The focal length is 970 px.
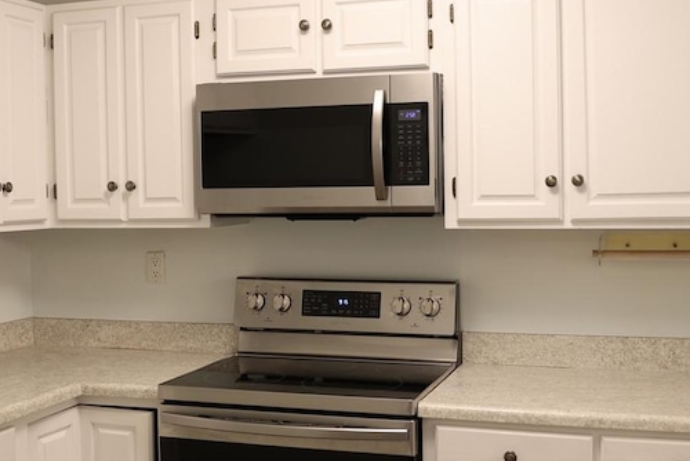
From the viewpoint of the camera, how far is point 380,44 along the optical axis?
111 inches

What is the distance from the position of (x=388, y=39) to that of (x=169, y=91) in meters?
0.72

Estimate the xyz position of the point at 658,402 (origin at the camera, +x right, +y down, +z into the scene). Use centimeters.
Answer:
(81, 44, 253)

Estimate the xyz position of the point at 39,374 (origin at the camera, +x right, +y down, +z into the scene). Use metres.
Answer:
(-0.95, 0.45, 2.98)

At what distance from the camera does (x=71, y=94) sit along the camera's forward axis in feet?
10.3

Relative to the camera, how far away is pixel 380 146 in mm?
2713

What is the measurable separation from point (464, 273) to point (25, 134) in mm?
1473

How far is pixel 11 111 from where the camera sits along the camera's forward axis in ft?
9.82

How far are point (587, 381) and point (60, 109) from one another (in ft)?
6.11

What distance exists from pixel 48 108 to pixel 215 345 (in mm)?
982

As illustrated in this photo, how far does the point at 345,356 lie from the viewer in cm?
313

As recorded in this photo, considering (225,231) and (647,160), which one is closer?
(647,160)

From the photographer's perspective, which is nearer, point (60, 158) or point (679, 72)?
point (679, 72)

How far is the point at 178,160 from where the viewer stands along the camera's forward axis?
303cm

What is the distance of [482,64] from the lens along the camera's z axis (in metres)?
2.74

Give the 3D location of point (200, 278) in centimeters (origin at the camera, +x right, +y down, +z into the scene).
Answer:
(-51, 17, 341)

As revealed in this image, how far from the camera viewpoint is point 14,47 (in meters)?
3.01

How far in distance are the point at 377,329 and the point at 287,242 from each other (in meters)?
0.45

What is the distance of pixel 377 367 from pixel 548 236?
0.67m

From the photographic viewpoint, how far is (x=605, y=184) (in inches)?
105
